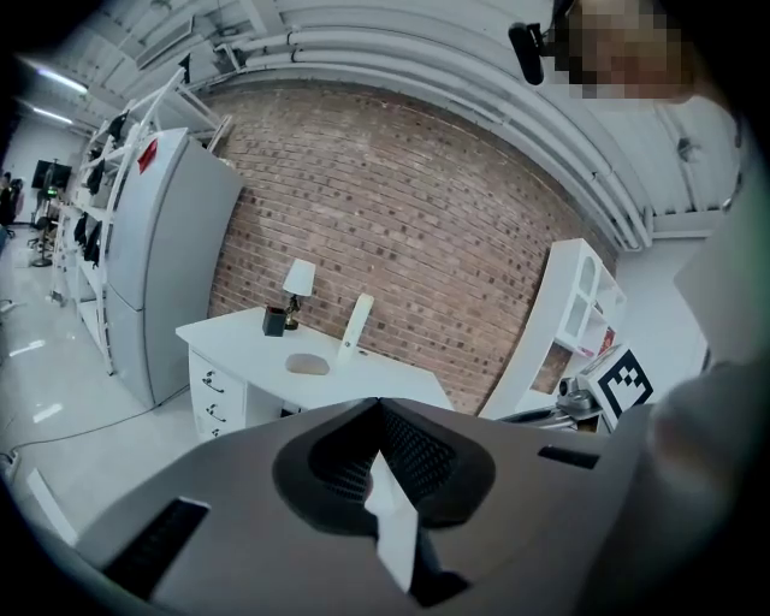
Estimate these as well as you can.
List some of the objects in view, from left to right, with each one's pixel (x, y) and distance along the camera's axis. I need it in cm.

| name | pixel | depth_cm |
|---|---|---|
| black pen holder | [274, 321] | 77.4 |
| white desk lamp | [298, 282] | 88.4 |

